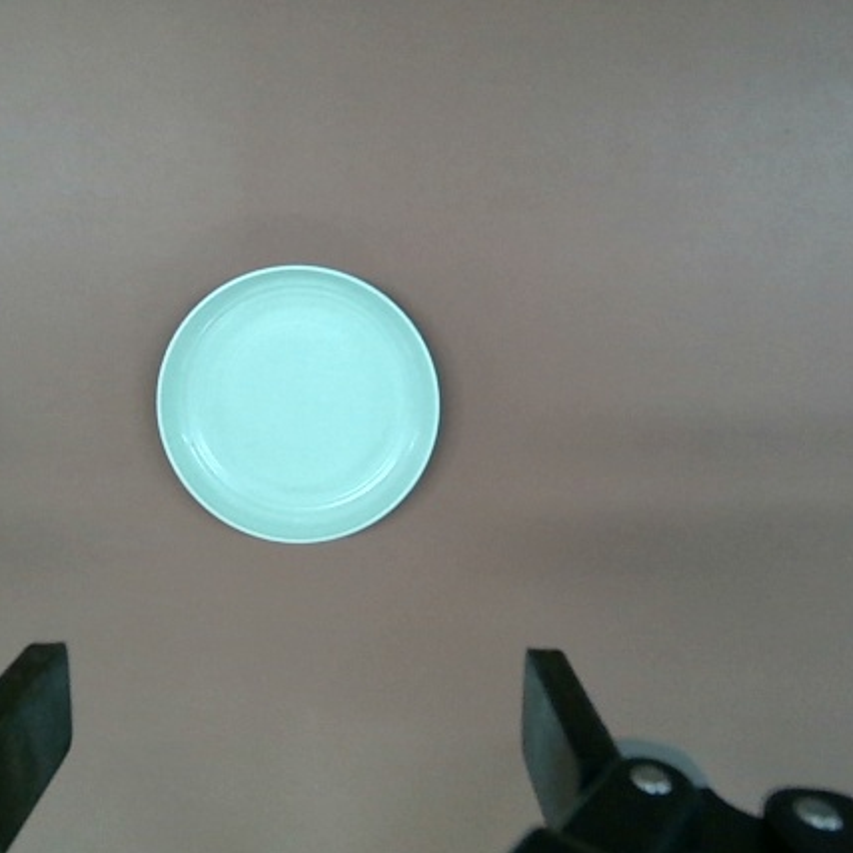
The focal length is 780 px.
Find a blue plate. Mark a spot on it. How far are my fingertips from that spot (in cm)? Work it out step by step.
Where the fingertips would meet: at (303, 666), depth ≈ 16.4 cm
Blue plate: at (298, 380), depth ≈ 55.8 cm
Ahead = object depth − fingertip depth = 55.8 − 16.4 = 39.4 cm
Right of the fingertips ≈ -3.0 cm
Down from the fingertips ≈ -6.3 cm
Total distance = √(ahead² + right² + down²) = √(39.4² + (-3.0)² + (-6.3)²) = 40.0 cm
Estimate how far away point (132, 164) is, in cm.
54.0
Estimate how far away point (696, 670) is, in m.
0.588
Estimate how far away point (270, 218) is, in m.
0.544
